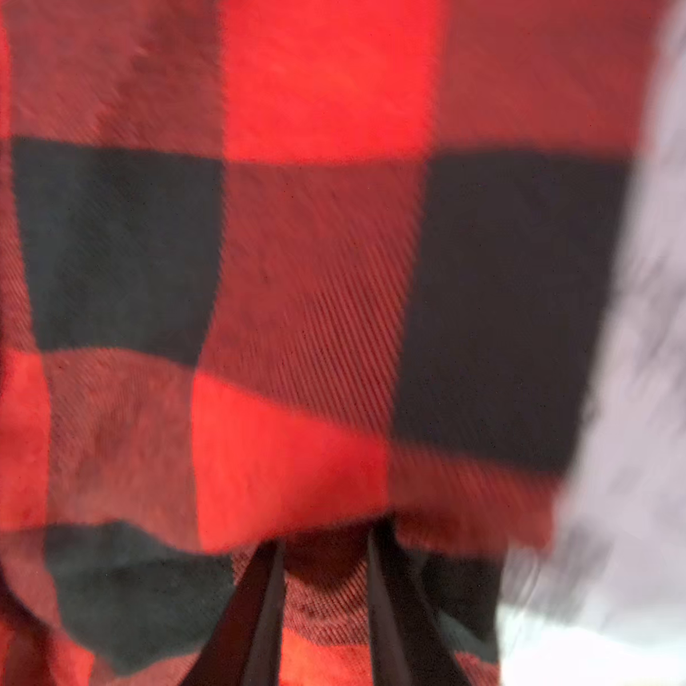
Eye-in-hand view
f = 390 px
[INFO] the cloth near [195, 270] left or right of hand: Left.
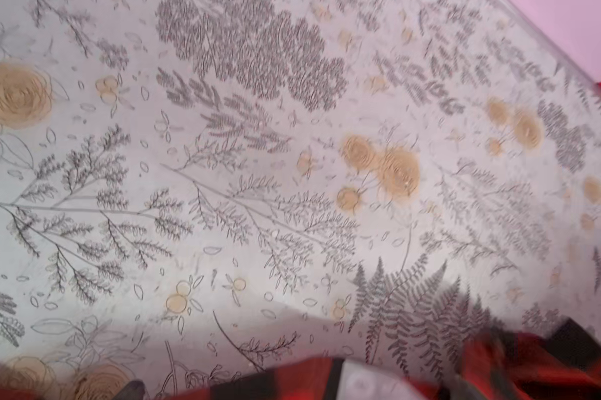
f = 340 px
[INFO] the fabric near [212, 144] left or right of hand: Left.
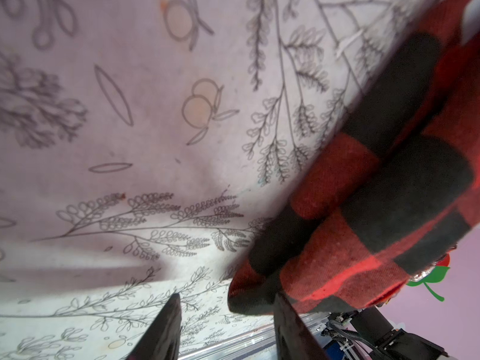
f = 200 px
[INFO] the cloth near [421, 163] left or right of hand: Right.
